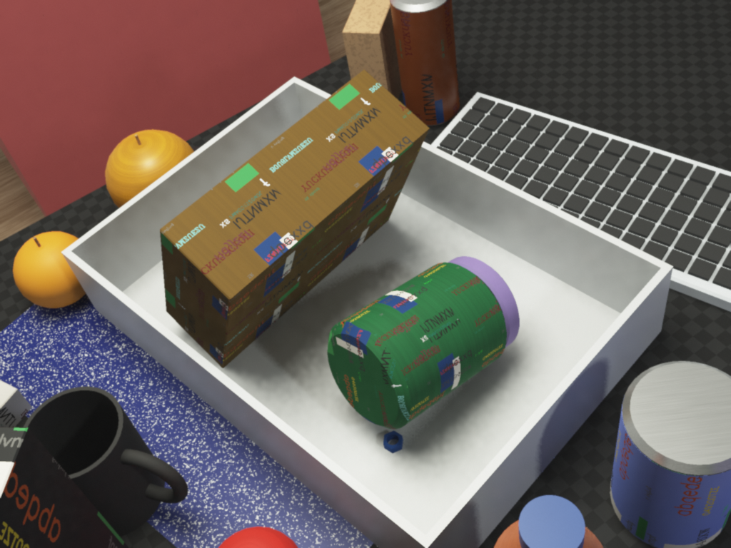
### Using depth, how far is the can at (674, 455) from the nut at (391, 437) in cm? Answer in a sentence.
Between the can at (674, 455) and the nut at (391, 437), the distance is 21.2cm.

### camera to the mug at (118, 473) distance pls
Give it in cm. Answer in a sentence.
The camera is separated from the mug at (118, 473) by 57.9cm.

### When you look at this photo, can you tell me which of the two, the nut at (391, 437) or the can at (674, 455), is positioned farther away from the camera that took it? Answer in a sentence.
As for the nut at (391, 437) and the can at (674, 455), the farther away is the nut.

